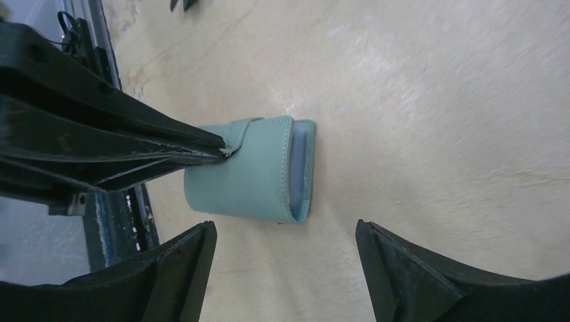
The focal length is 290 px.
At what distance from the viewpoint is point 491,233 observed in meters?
0.152

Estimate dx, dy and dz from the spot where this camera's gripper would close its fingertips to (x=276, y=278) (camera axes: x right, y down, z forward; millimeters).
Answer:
(-8, 52, 78)

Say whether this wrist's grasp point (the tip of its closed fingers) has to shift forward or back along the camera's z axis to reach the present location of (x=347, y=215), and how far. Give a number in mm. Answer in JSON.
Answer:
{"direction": "forward", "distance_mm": 50}

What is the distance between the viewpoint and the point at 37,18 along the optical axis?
571 millimetres

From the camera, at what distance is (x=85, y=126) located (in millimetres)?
138

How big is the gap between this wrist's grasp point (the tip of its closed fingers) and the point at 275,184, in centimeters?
5.1

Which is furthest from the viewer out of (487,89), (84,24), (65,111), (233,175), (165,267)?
(84,24)

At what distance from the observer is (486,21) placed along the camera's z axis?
6.26 inches

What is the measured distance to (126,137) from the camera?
0.508 feet

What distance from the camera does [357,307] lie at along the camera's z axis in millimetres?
188

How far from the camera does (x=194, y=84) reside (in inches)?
11.59

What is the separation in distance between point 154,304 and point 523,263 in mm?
167

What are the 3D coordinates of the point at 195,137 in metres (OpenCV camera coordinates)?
(-0.061, -0.017, 0.187)

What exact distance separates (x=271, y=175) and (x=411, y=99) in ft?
0.327

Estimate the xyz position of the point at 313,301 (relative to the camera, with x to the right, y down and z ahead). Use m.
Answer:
(0.017, 0.097, 0.206)

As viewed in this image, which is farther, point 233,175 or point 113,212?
point 113,212

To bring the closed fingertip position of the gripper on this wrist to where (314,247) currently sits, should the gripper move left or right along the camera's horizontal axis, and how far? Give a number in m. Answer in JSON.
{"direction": "right", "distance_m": 0.020}

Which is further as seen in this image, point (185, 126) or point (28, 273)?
point (28, 273)

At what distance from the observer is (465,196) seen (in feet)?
0.523

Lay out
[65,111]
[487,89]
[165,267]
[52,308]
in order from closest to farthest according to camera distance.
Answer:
[52,308] < [165,267] < [65,111] < [487,89]

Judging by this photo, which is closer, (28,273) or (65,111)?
(65,111)

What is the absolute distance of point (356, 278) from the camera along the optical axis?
0.190m

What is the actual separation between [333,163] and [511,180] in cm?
10.1

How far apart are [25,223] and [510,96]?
0.711 meters

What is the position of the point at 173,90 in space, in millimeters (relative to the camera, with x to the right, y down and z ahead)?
(-125, -80, 313)

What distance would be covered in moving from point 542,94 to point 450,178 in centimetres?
5.9

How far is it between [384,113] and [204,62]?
19.0 centimetres
